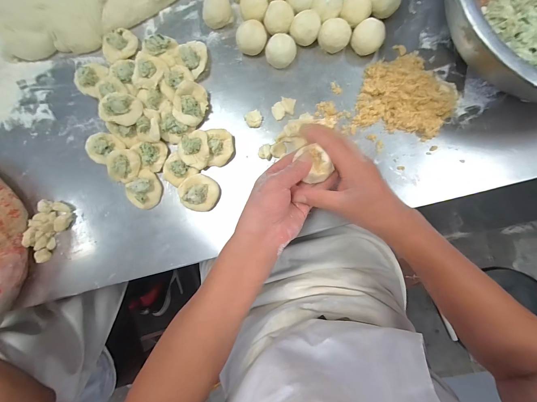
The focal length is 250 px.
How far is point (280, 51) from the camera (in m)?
0.362
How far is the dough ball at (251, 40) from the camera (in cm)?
39.0
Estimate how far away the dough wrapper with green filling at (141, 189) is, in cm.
39.8
